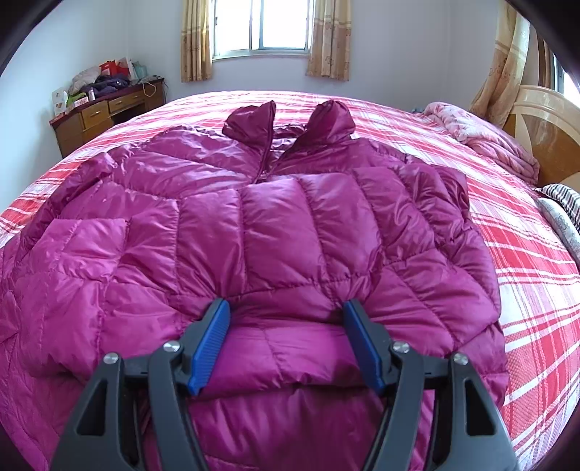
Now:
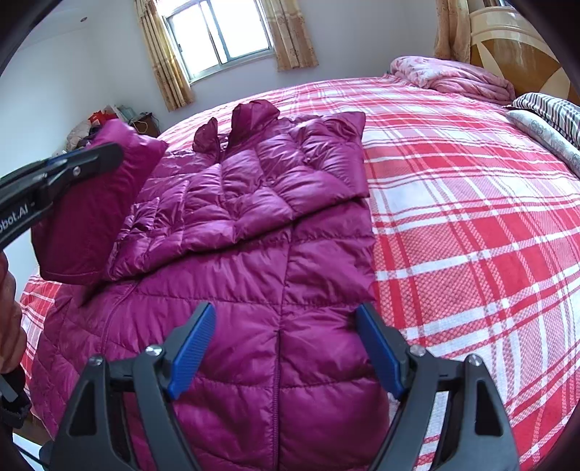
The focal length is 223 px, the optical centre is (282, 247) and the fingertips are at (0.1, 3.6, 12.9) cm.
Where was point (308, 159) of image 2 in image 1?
[441, 240]
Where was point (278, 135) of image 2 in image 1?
[378, 169]
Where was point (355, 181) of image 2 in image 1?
[498, 298]
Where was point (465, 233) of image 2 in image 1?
[538, 354]
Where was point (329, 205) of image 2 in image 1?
[481, 331]
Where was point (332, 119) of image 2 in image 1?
[448, 175]
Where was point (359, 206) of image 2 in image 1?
[499, 331]
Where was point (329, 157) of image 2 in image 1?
[467, 248]
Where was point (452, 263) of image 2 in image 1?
[531, 386]
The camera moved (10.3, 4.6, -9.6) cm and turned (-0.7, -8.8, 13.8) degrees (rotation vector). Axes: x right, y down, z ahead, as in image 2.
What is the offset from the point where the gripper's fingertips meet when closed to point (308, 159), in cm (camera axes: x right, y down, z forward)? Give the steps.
Same point in image 1: (441, 240)
Lens distortion: too large to triangulate
Estimated depth ≈ 20.5 cm
Right of the camera ≈ 2.5 cm
Down from the camera ≈ -8.6 cm
From the fingertips = (right, down, depth) - fingertips = (2.5, -8.6, 20.5) - (0.1, 3.6, 12.9) = (2.4, -12.2, 7.6) cm
If I closed now, would that point be between the fingertips? no
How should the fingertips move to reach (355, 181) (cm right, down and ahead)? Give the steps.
Same point in image 1: (498, 298)
Lens distortion: too large to triangulate
Estimated depth ≈ 16.5 cm
Right of the camera ≈ 5.8 cm
Down from the camera ≈ -5.2 cm
From the fingertips = (right, down, depth) - fingertips = (5.8, -5.2, 16.5) - (0.1, 3.6, 12.9) = (5.7, -8.8, 3.6) cm
If I closed now, would that point be between the fingertips? no
